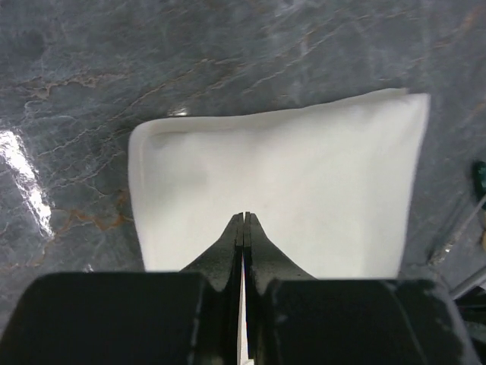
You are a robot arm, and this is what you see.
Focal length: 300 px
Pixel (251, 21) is 0.0 inches above the countertop.
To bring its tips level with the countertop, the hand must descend 2.7 inches.
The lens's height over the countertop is 7.5 inches.
